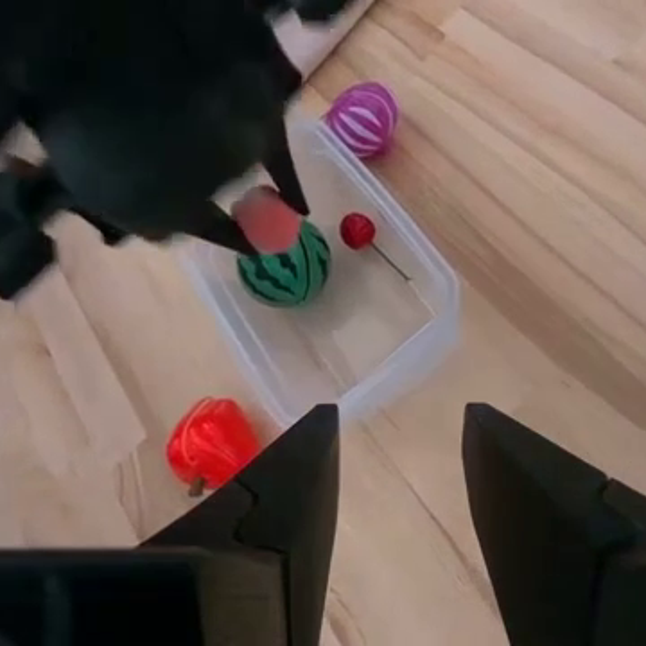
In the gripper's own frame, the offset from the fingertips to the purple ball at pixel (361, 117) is 0.008 meters left, 0.051 meters up and 0.322 meters forward.
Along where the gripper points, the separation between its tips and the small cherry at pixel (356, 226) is 0.302 meters.
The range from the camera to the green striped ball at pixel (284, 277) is 0.364 meters.
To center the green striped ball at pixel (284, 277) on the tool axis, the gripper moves 0.056 meters left and 0.042 meters down.
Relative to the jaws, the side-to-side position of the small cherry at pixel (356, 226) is 0.011 meters left.
